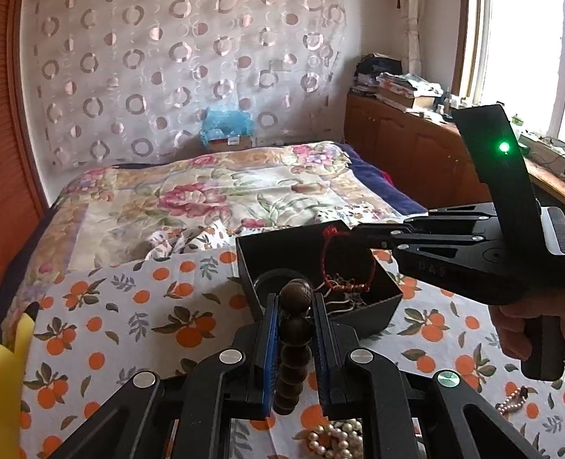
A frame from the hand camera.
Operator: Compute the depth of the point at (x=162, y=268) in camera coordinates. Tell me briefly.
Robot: Close to 1.1 feet.
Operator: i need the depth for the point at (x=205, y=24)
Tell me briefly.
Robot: About 4.8 feet.
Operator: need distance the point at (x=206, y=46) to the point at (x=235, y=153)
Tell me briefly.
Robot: 3.0 feet
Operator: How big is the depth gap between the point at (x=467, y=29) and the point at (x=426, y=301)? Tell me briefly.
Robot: 3.0 feet farther.
